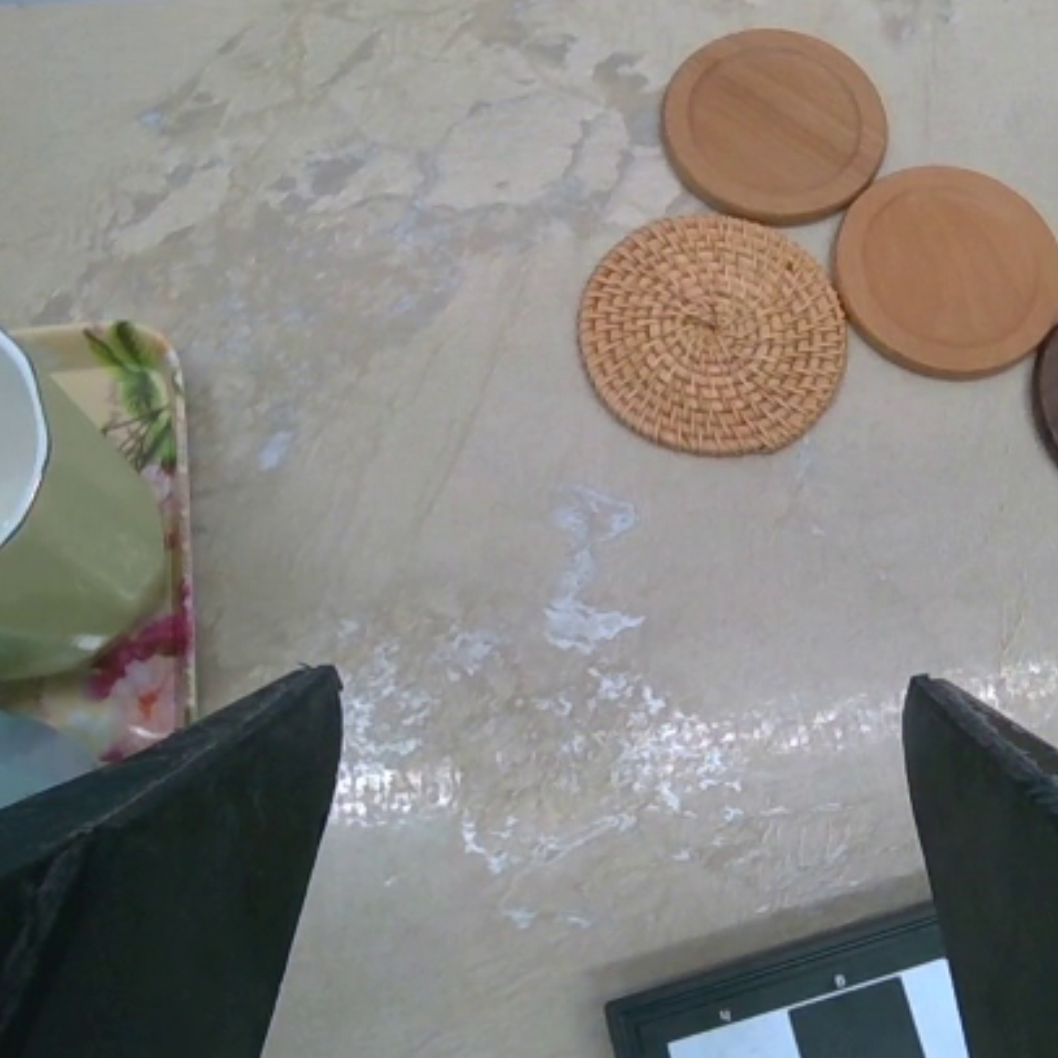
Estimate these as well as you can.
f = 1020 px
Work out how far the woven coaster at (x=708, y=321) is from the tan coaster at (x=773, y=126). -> 3.6 inches
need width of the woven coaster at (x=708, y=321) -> 3.9 inches
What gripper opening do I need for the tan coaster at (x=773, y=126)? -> 3.5 inches
